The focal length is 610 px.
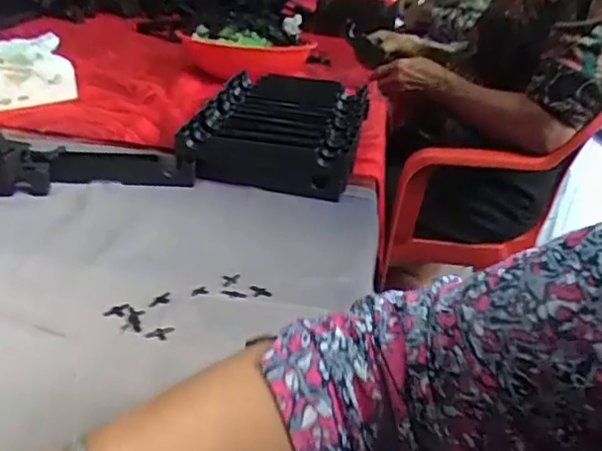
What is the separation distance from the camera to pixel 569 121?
0.906 m

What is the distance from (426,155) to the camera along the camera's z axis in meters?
0.942

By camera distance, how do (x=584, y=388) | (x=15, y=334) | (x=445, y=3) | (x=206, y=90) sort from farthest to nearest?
(x=445, y=3) → (x=206, y=90) → (x=15, y=334) → (x=584, y=388)

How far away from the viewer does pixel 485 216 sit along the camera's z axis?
3.423ft

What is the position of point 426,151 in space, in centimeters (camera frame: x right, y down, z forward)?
(19.1, -11.3, 94.2)

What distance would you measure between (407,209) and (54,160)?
564mm

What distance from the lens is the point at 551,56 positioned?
0.900 m

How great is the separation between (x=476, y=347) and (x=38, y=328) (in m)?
0.343

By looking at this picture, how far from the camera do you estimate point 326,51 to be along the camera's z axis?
1224 mm

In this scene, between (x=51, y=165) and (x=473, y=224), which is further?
(x=473, y=224)

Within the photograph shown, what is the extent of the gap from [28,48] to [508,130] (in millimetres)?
726

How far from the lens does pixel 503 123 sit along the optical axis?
952mm

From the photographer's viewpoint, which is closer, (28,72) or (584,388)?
(584,388)

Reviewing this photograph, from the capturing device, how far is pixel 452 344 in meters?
0.272

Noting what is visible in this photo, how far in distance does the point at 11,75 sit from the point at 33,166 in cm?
28.6

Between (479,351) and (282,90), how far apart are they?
2.070ft

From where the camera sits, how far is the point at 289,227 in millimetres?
682

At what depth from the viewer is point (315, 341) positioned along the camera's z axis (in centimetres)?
29.1

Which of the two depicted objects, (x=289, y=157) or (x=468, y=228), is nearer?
(x=289, y=157)

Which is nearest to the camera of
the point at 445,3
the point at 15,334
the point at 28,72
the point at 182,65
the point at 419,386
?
the point at 419,386

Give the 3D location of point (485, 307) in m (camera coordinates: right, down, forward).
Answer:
(0.080, 0.035, 0.268)

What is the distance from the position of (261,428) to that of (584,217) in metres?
2.714

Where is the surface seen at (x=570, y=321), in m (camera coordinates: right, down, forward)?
(0.105, 0.037, 0.241)
